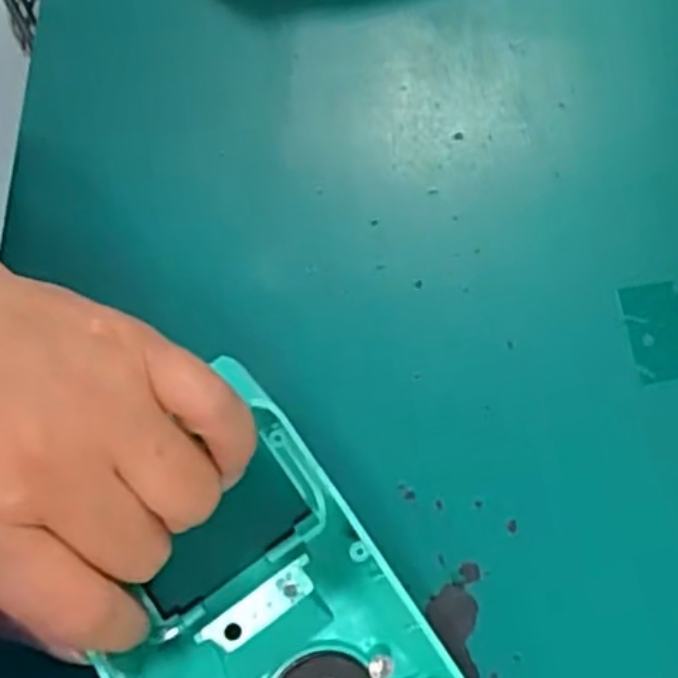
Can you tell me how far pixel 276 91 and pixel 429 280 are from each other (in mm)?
106

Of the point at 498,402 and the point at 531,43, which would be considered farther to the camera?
the point at 531,43

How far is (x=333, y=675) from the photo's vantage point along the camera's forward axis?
26.0 cm

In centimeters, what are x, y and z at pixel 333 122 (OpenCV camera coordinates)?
(-0.2, -8.9, 34.1)

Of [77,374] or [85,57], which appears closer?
[77,374]

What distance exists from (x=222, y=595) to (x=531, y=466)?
0.116m

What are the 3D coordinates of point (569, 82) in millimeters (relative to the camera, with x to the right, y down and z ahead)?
(99, -111, 347)

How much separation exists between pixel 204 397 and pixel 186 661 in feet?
0.315

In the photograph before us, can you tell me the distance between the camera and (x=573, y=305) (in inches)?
12.58

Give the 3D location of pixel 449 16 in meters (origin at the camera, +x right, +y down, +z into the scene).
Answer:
(0.049, -0.141, 0.356)

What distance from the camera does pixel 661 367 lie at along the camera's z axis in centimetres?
31.2

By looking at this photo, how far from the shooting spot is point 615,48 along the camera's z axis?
1.151ft

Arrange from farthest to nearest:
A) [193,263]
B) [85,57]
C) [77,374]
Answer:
[85,57] → [193,263] → [77,374]

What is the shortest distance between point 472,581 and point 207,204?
6.94 inches

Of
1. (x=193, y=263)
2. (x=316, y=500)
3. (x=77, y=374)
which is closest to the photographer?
(x=77, y=374)

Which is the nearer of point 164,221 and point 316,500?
point 316,500

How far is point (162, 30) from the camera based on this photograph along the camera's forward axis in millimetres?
367

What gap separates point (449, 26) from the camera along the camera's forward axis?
0.355 metres

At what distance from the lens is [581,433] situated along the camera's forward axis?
0.305 metres

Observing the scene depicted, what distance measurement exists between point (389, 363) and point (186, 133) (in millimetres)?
133

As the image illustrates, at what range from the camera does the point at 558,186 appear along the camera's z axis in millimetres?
336

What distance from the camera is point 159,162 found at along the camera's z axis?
1.155 feet

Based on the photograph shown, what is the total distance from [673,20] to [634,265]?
12.1cm
